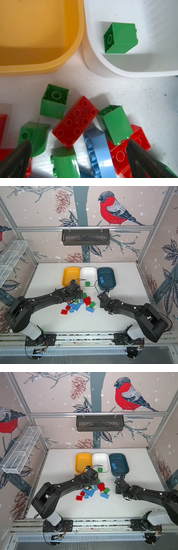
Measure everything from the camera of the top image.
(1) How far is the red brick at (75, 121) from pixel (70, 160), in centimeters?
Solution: 4.2cm
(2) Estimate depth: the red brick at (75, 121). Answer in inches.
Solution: 5.4in
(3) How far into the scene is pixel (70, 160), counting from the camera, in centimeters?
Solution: 12.0cm
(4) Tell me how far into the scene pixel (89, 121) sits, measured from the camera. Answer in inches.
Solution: 5.6in
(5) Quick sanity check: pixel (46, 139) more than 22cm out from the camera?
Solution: Nope
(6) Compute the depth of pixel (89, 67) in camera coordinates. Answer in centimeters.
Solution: 16.0cm
